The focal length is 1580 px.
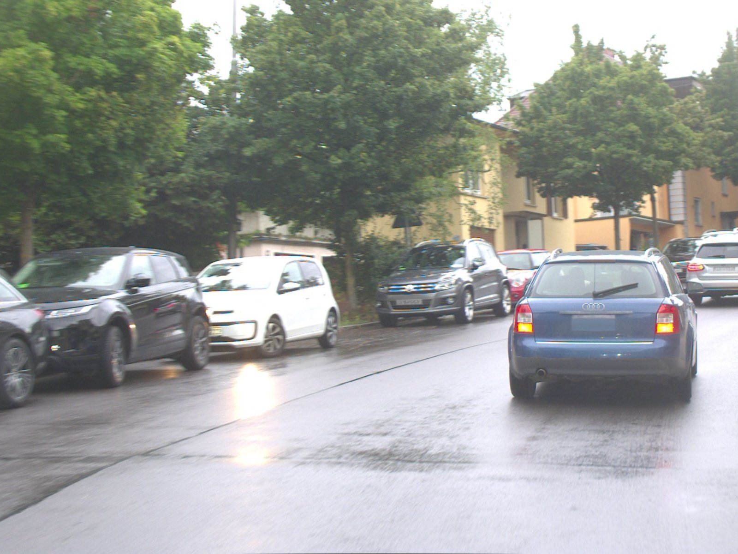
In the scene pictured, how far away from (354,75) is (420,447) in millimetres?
20035

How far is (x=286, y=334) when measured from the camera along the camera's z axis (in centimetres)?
2257

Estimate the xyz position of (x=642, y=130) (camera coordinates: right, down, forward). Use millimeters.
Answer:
(8946, -4750, 51725)

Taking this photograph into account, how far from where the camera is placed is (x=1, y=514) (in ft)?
29.6

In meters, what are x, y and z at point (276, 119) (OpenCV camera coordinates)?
(-1.88, -3.18, 32.11)

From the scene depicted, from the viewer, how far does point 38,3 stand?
20954mm

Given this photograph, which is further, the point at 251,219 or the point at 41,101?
the point at 251,219

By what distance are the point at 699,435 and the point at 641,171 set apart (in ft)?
133

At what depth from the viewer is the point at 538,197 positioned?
5850 centimetres

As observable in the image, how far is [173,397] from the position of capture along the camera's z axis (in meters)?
16.3

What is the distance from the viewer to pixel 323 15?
32.4 meters

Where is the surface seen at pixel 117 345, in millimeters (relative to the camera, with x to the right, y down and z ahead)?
(-2781, 747, 17466)

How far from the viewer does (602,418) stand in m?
13.9

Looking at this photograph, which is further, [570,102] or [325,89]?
[570,102]

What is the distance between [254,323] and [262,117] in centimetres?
977

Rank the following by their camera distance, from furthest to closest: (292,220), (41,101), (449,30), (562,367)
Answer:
(292,220) > (449,30) > (41,101) > (562,367)

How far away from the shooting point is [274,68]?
31357mm

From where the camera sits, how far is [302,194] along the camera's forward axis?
3509 cm

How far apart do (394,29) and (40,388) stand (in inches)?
672

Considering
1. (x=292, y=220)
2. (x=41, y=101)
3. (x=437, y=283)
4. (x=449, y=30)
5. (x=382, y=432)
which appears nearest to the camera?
(x=382, y=432)

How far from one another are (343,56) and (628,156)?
21988 millimetres

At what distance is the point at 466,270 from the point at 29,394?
1637cm

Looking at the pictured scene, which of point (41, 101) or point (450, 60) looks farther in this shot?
point (450, 60)
